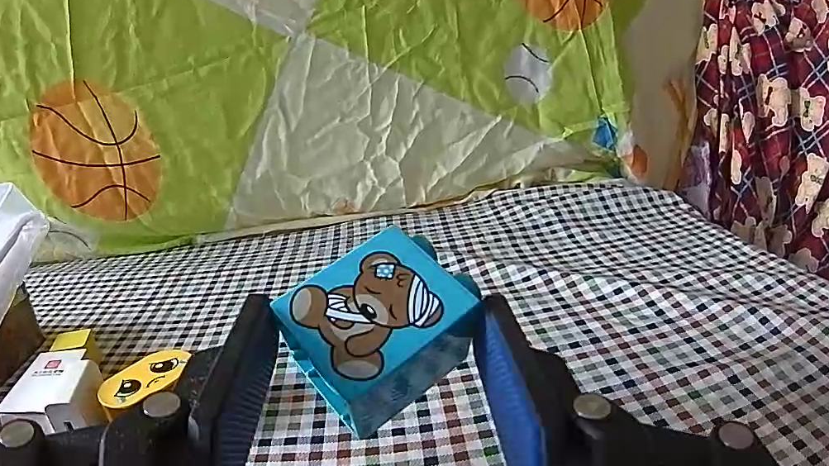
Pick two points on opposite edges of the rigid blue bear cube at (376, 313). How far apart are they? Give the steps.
Real size ≈ 3.7 cm
Opposite edges: (334, 262), (433, 382)
Size in the image = √((433 − 334)² + (382 − 262)²) = 156 px
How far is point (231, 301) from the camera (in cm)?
39.8
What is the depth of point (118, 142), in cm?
48.2
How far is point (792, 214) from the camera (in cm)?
50.4
